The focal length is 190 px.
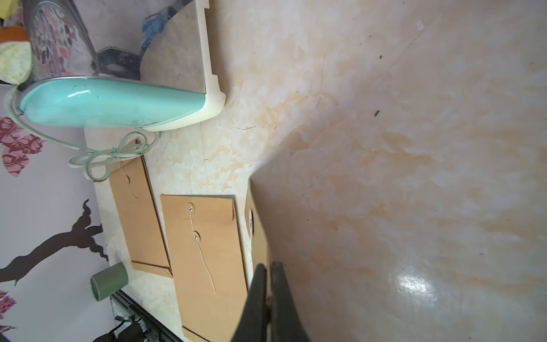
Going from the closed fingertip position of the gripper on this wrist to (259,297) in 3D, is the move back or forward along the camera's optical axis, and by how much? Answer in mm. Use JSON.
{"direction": "back", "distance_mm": 25}

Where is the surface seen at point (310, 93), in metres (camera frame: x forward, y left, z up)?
(0.230, -0.052, 0.080)

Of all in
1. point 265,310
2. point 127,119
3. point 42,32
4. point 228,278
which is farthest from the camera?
point 228,278

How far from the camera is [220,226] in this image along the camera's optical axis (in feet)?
1.136

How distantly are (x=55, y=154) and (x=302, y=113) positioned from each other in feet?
2.980

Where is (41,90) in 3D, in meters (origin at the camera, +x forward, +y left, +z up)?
(0.177, 0.210, 0.064)

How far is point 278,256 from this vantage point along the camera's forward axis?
0.951ft

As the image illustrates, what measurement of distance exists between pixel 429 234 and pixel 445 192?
4.2 centimetres

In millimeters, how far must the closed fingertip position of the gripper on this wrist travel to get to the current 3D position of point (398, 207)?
171

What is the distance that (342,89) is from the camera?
0.692ft

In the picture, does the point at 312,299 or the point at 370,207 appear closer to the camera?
the point at 370,207

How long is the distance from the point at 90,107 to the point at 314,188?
26.3 cm

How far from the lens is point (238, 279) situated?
34.1cm

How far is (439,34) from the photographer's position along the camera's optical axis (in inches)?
6.46

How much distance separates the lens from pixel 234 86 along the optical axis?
29.0 centimetres

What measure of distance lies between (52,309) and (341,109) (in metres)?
1.086

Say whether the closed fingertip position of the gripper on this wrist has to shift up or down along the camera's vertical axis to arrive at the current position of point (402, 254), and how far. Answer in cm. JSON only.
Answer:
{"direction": "down", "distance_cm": 3.8}

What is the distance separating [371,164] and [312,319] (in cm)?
22.2

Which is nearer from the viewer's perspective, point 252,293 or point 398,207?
point 252,293

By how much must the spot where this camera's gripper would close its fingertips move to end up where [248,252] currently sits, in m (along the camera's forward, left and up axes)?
(0.224, 0.031, -0.086)

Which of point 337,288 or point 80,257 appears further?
point 80,257

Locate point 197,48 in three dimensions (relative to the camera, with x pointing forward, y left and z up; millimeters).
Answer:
(264, 96, 149)

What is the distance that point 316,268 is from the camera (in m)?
0.259

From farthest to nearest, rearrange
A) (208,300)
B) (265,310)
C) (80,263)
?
1. (80,263)
2. (208,300)
3. (265,310)

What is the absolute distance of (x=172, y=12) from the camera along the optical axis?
0.242m

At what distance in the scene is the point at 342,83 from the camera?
0.690 feet

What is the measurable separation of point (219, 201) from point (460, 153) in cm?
31.4
